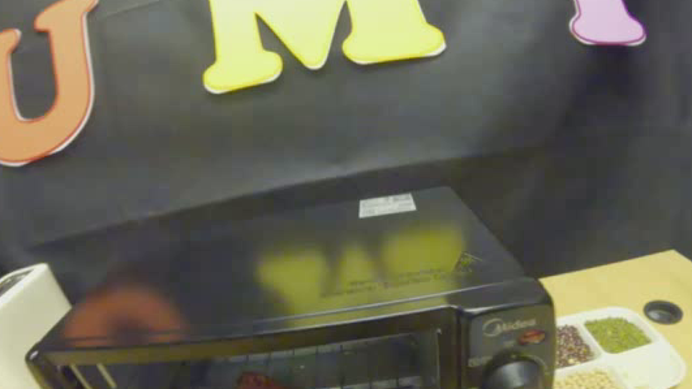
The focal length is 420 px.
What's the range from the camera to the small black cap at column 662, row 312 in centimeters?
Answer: Around 37.8 centimeters.
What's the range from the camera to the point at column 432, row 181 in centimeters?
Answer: Around 61.1 centimeters.
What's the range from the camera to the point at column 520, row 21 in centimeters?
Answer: Around 56.5 centimeters.
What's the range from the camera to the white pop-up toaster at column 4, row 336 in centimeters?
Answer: Around 36.4 centimeters.
